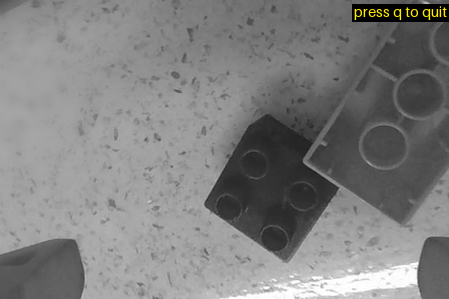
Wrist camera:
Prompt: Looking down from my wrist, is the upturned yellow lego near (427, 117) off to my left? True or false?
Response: false

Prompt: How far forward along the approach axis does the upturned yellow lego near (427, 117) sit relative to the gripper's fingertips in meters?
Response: 0.024 m

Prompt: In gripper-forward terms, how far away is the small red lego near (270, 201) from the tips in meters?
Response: 0.029 m

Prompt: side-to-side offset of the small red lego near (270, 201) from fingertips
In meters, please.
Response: 0.007 m to the right

